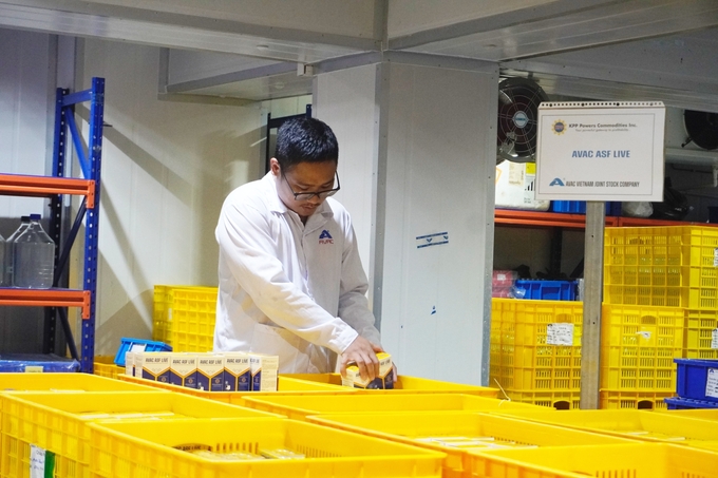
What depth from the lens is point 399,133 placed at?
8366 mm

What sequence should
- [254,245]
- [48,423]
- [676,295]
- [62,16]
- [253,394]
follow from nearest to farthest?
1. [48,423]
2. [253,394]
3. [254,245]
4. [62,16]
5. [676,295]

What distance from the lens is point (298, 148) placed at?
5670 millimetres

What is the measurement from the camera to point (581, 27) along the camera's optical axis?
7.26 metres

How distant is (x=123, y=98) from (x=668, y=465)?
29.1 feet

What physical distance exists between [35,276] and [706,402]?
15.2 ft

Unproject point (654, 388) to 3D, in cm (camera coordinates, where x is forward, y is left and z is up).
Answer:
(991, -178, -91)

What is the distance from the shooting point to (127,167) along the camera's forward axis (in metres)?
11.4

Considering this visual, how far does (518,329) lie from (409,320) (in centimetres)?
159

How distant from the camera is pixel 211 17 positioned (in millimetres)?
7750

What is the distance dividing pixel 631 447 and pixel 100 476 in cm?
94

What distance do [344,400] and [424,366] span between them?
4436mm

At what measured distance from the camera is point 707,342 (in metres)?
10.3

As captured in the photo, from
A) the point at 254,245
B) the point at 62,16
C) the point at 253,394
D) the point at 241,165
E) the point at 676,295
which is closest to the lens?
the point at 253,394

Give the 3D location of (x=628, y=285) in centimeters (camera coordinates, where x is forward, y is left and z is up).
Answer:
(1092, -179, -31)

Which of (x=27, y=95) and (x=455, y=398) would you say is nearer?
(x=455, y=398)

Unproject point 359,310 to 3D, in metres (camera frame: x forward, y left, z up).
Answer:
(6.26, 0.00, -0.27)

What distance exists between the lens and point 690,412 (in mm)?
4036

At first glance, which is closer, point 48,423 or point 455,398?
point 48,423

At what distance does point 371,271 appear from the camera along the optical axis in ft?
27.3

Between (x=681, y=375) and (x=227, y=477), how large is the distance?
6213 millimetres

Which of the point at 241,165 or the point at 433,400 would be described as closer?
the point at 433,400

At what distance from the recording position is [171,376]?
14.9 ft
